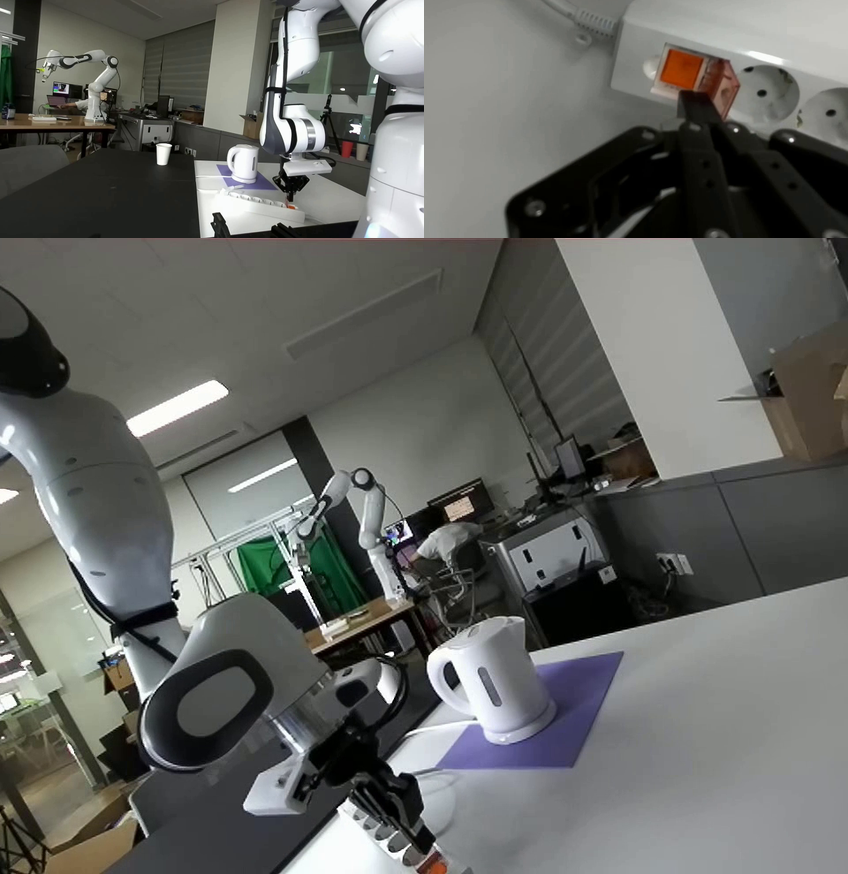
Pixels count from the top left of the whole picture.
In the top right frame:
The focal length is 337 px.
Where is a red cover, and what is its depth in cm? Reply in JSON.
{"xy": [726, 89], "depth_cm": 17.5}
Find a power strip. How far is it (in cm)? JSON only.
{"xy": [802, 81], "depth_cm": 17.8}
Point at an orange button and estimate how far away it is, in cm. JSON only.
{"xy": [681, 69], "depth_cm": 18.5}
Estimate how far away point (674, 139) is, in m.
0.128
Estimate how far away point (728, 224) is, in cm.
7.2
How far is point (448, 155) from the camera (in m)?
0.316
